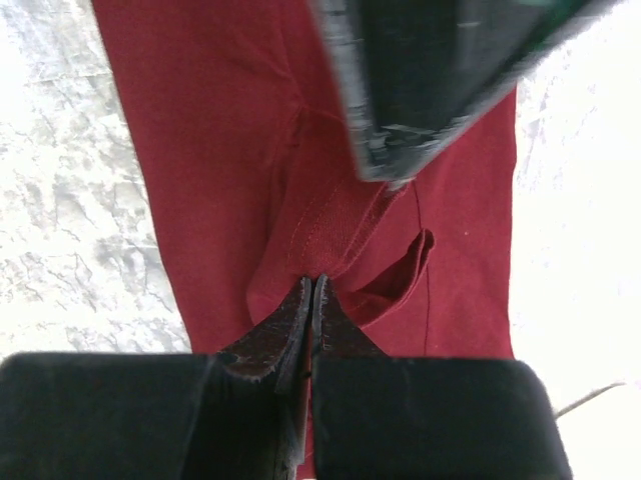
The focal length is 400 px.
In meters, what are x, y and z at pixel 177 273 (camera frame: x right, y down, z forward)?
(-0.086, 0.020, 0.225)

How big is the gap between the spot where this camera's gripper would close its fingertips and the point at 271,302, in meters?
0.031

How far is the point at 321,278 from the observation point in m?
0.140

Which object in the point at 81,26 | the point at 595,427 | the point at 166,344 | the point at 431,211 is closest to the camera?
the point at 81,26

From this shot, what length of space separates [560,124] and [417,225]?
0.158m

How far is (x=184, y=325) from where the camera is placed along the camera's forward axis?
239 mm

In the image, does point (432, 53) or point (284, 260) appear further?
point (284, 260)

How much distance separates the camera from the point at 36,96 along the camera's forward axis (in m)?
0.180

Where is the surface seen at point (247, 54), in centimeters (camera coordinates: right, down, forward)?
(-4.2, -9.7, 20.6)

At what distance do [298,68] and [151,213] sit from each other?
0.113 meters

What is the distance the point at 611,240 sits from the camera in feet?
1.300

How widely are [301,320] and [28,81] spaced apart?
0.579 ft

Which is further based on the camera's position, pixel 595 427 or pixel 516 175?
pixel 595 427

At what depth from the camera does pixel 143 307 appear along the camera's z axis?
22.7 centimetres

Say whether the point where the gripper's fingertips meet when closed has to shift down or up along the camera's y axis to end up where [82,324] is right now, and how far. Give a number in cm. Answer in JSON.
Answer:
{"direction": "down", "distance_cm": 3.0}

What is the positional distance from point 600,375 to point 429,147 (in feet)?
1.700

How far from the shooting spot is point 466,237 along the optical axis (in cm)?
30.3

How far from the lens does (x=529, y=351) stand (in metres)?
0.394

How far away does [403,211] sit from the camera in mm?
272

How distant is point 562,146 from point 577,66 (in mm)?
62

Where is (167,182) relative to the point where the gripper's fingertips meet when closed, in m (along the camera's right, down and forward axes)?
(-0.080, -0.048, 0.059)

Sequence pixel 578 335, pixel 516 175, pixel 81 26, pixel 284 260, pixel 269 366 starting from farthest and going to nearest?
pixel 578 335 > pixel 516 175 > pixel 81 26 > pixel 284 260 > pixel 269 366

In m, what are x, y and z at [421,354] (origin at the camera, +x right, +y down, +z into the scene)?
(0.075, 0.094, 0.318)

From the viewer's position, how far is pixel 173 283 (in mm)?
226

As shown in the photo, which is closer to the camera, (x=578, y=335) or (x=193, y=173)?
(x=193, y=173)

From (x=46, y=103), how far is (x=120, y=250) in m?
0.079

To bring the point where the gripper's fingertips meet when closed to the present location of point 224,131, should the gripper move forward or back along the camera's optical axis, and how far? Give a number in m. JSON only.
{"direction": "forward", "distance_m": 0.063}
